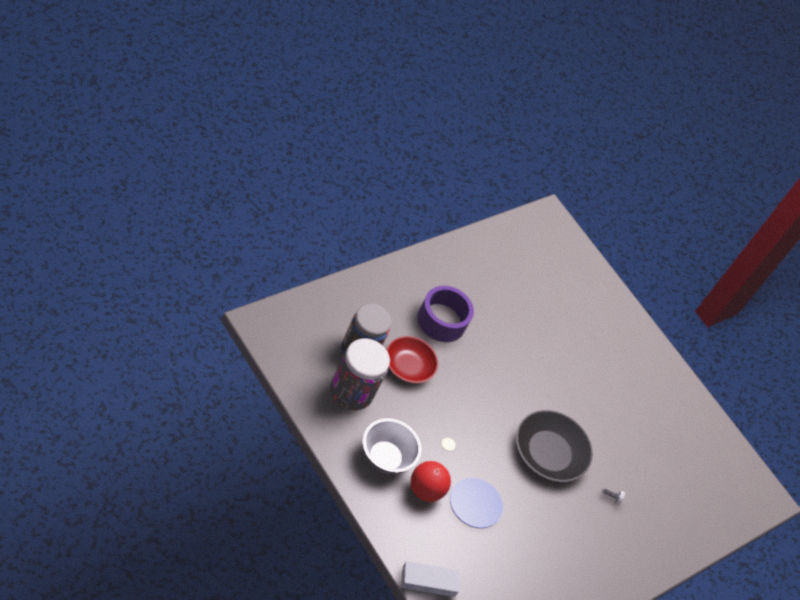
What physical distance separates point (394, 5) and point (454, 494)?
2317 mm

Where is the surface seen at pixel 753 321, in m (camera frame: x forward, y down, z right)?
(3.953, 0.061, 1.007)

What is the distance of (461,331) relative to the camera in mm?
2527

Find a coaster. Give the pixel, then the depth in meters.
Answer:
(476,503), 2.353 meters

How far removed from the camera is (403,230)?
3.776 meters

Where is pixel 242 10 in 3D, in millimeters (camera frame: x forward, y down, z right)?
(4097, -855, -465)

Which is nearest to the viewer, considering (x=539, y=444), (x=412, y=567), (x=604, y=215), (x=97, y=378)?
(x=412, y=567)

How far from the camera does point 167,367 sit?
10.861 feet

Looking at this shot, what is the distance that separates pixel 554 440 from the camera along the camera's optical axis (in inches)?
97.49

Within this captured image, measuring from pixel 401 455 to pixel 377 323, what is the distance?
230 mm

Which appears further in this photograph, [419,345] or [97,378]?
[97,378]

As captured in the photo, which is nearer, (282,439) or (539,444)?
(539,444)

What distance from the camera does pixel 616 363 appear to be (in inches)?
103.44

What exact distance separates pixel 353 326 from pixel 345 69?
1.832 meters

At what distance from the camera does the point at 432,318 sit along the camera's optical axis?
250.2 cm

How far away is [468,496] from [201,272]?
136.1cm

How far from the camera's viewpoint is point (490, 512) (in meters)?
2.351

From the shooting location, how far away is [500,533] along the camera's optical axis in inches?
92.01
